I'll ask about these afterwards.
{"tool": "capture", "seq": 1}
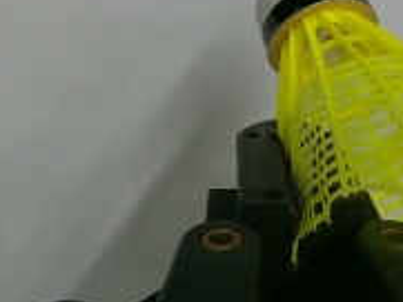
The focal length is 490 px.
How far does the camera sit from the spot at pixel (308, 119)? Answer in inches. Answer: 3.4in
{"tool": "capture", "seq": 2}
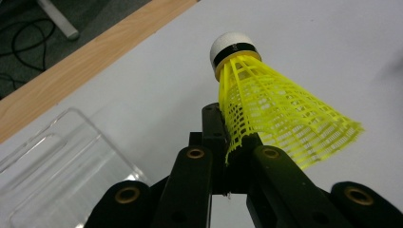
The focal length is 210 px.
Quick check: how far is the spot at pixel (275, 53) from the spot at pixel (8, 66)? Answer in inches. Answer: 60.5in
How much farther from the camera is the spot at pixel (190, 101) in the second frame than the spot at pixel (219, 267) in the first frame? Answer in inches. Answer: 9.4in
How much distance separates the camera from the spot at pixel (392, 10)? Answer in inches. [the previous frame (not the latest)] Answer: 6.9in
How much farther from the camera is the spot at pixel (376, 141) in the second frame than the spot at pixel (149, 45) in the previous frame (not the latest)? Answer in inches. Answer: 3.8in
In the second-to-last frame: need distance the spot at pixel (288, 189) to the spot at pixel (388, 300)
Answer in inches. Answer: 1.1in
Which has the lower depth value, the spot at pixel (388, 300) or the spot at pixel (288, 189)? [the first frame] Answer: the spot at pixel (388, 300)
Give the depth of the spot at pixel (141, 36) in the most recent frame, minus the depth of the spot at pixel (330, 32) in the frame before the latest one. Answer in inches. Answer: 12.0in
